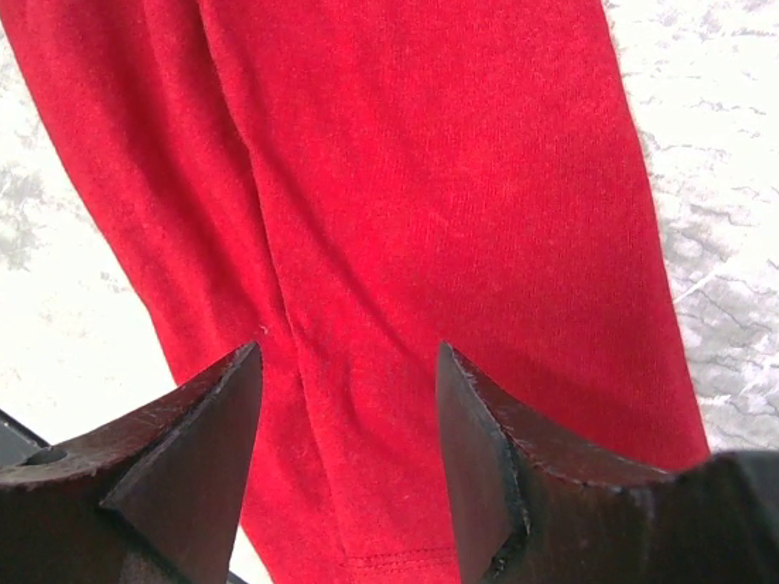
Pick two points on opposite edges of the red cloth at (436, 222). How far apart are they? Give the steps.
Actual span ≈ 19.4 cm
Edges: (146, 302), (644, 166)
Span in the image = √((644 - 146)² + (302 - 166)²) = 516 px
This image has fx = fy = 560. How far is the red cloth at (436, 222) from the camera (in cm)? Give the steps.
Distance from the camera = focal length × actual span / span in the image = 560 × 19.4 / 516 = 21.1 cm
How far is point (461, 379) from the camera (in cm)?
11.4
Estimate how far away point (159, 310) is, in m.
0.230
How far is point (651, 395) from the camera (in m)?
0.193
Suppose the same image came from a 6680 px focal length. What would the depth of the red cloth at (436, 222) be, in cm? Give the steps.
Distance from the camera = focal length × actual span / span in the image = 6680 × 19.4 / 516 = 251.1 cm
